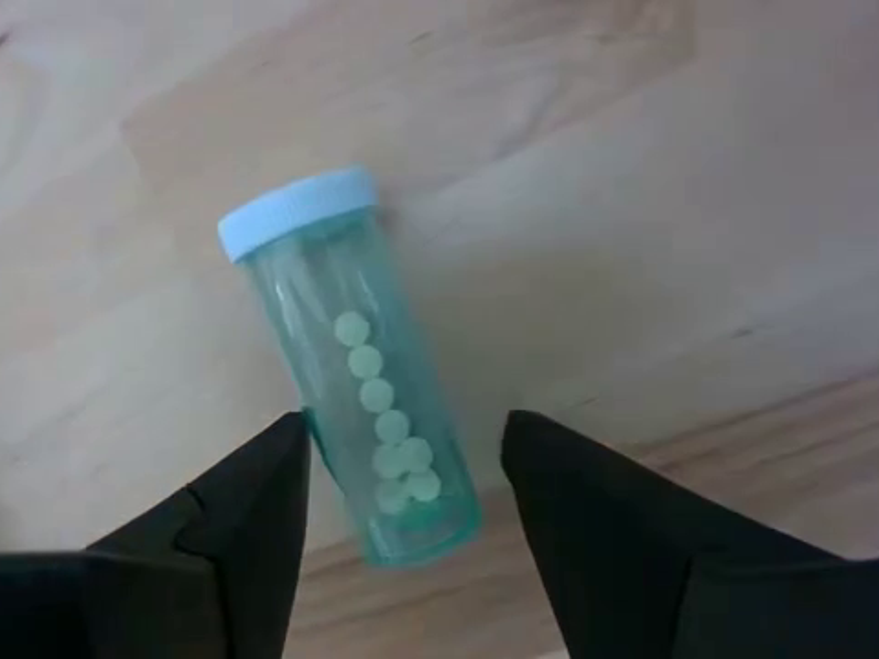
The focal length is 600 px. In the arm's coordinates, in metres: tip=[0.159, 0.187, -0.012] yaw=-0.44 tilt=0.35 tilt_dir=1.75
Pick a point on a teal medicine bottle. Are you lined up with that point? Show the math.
Teal medicine bottle: at (350, 367)
Spot straight below the gripper: (410, 438)
Offset right in the picture ~ -0.009 m
Offset up in the picture ~ 0.015 m
Picture right, in the arm's axes = (cos(yaw), sin(yaw)) = (cos(-0.44), sin(-0.44)) = (0.905, -0.426)
Picture up, in the arm's axes = (-sin(yaw), cos(yaw)) = (0.426, 0.905)
Move = offset right * picture right + offset up * picture up = -0.009 * (0.905, -0.426) + 0.015 * (0.426, 0.905) = (-0.002, 0.017) m
New position = tip + move = (0.159, 0.187) + (-0.002, 0.017) = (0.157, 0.204) m
Length of the move = sqrt((-0.002)**2 + 0.017**2) = 0.017 m
Lined up (within 0.02 m)? 0.017 < 0.02, so yes
